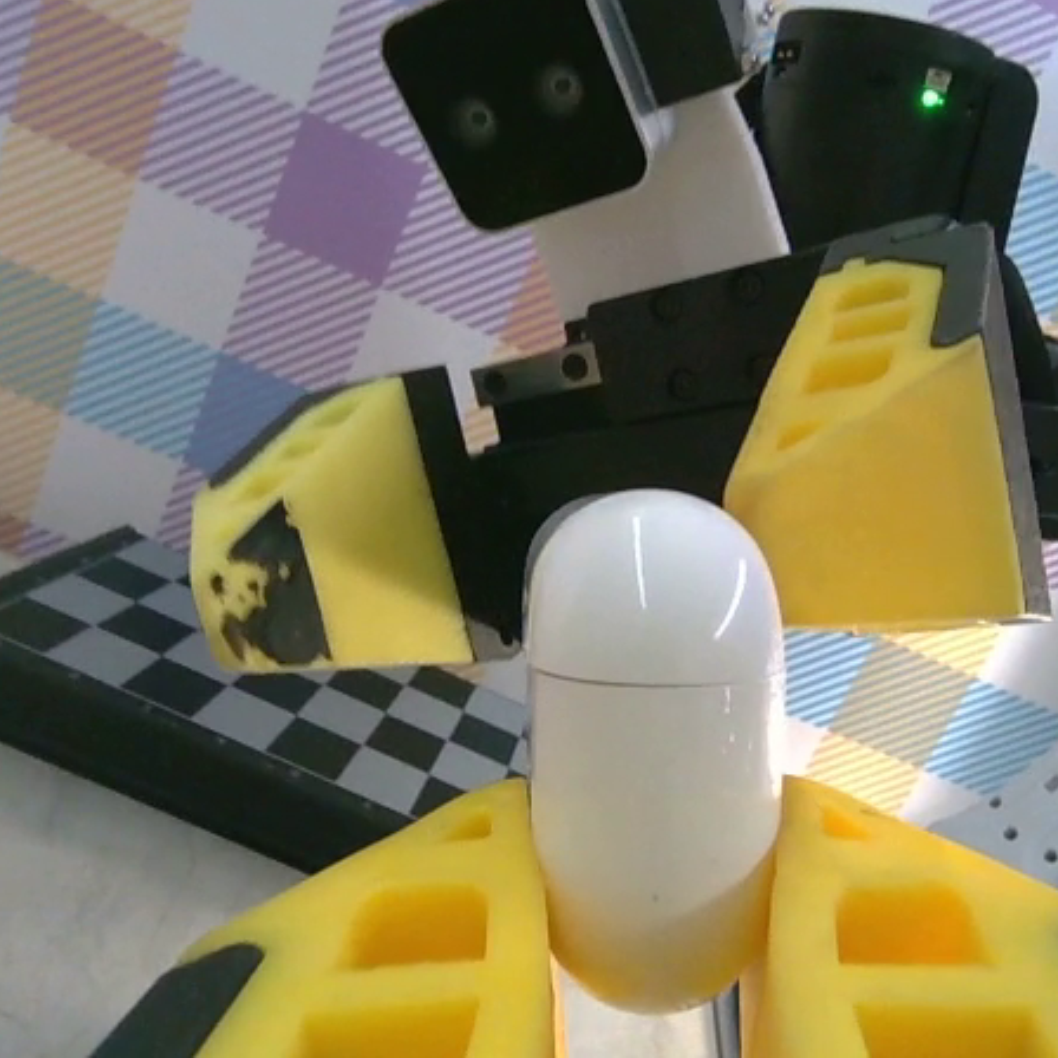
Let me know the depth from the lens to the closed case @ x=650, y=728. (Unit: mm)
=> 70 millimeters
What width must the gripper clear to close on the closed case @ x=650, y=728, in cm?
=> 2.1 centimeters
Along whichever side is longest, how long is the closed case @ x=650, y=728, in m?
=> 0.042 meters
